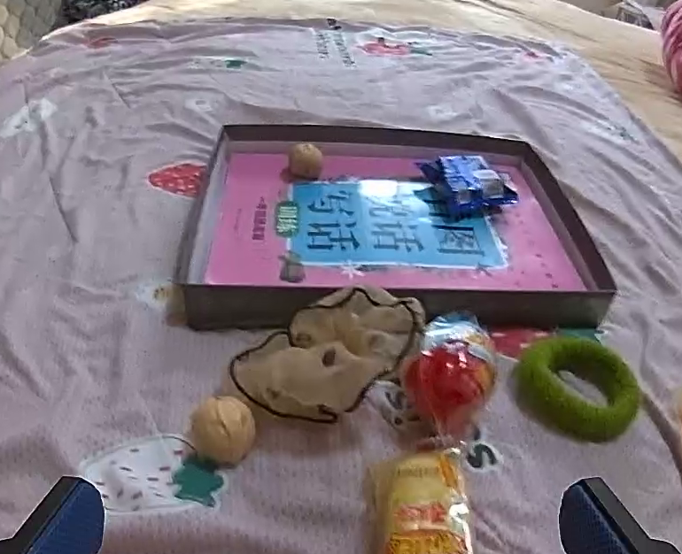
In this picture, how far from the camera is pixel <467, 291>? Reply in plain English.
=> Its depth is about 34.8 centimeters.
What distance separates pixel <393, 136> from the camera? Reply in plain English.
=> Roughly 52.1 centimeters from the viewpoint.
What distance separates pixel <139, 128> from the camera? Reply in plain English.
=> The depth is 54.5 centimeters.
Depth estimate for pixel <167, 513>, please. Reply in plain English.
=> Roughly 23.5 centimeters.
Roughly how far is pixel <167, 513> from pixel <4, 225> in the actual scene? Reply in plain English.
=> Best guess: 31.5 centimeters.
Estimate how far pixel <569, 139> lies from pixel <159, 26> in the physical scene. Reply in plain English.
=> roughly 67.2 centimeters
Can you estimate how far pixel <467, 291> is from pixel <139, 128>? Reply in plain English.
=> It's about 39.5 centimeters.
